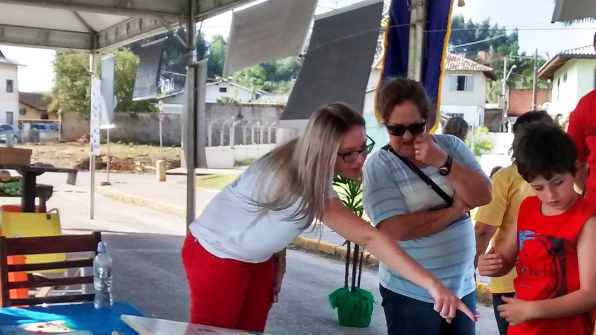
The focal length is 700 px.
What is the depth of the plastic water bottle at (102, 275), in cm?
257.8
